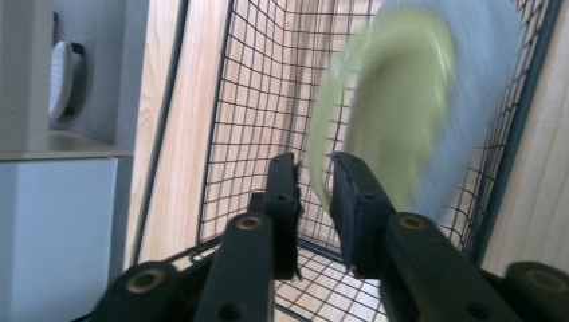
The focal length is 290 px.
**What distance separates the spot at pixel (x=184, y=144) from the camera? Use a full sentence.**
The camera's distance to the spot at pixel (x=184, y=144) comes out to 30.6 cm.

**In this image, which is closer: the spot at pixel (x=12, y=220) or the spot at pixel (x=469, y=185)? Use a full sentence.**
Comparing the spot at pixel (x=12, y=220) with the spot at pixel (x=469, y=185), the nearer to the camera is the spot at pixel (x=469, y=185).

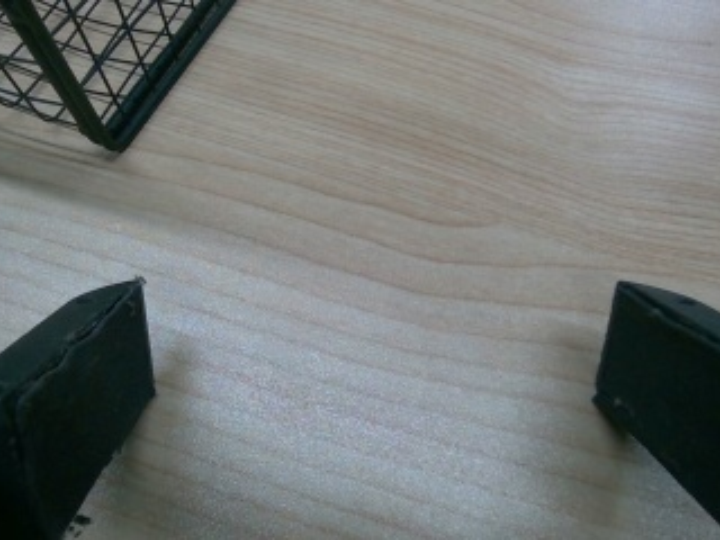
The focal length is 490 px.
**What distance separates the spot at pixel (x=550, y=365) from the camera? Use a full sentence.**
The camera's distance to the spot at pixel (x=550, y=365) comes out to 10.1 cm.

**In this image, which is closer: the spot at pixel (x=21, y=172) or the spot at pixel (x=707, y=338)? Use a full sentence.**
Comparing the spot at pixel (x=21, y=172) with the spot at pixel (x=707, y=338), the nearer to the camera is the spot at pixel (x=707, y=338).

